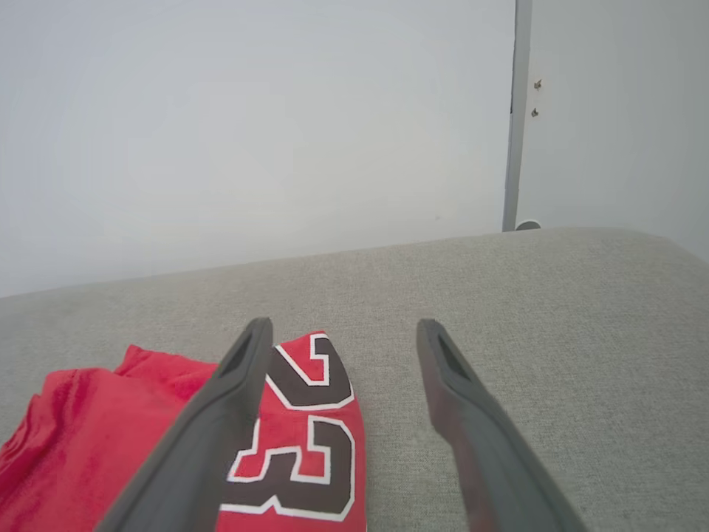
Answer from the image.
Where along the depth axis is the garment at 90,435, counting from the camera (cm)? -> 20.0 cm.
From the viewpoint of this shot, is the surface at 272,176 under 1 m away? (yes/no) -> Yes.
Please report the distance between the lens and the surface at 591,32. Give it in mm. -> 491 mm.
